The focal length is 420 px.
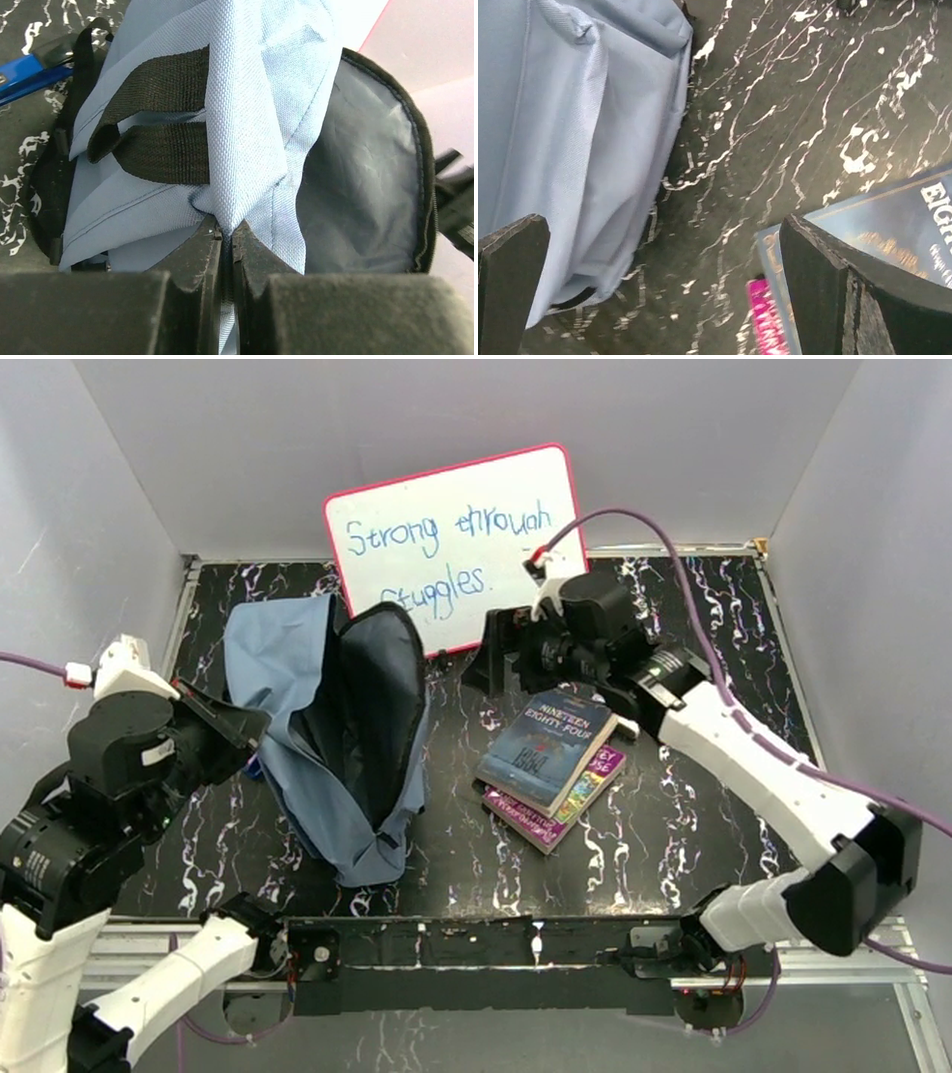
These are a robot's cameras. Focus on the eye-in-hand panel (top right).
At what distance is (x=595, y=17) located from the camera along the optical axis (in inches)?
12.48

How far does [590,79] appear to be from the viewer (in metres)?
0.274

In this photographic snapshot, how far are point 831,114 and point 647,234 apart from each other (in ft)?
0.719

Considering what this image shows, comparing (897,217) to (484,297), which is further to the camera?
(897,217)

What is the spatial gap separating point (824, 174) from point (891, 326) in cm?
31.5

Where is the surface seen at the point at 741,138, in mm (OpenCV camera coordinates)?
(26, -38, 414)

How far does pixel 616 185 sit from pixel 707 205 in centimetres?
11.7

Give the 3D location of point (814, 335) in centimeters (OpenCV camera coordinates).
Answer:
(2.7, 4.3, 11.6)

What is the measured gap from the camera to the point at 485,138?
10.02 inches

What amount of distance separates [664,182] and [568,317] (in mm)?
196

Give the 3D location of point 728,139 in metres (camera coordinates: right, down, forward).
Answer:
(0.013, -0.038, 0.420)

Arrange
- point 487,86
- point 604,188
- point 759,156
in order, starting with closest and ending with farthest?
point 487,86
point 604,188
point 759,156

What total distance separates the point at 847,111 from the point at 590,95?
8.91 inches

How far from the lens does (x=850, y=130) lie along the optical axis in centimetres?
37.8

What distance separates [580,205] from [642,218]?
140 mm

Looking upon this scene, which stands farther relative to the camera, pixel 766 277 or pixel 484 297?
pixel 766 277

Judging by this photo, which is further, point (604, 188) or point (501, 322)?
point (604, 188)

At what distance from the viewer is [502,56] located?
255 mm

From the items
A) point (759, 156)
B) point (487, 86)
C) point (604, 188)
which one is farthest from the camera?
point (759, 156)

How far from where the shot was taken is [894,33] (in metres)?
0.373

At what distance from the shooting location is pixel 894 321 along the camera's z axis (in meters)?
0.074

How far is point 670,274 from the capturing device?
16.83 inches

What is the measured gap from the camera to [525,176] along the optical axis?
27.7cm
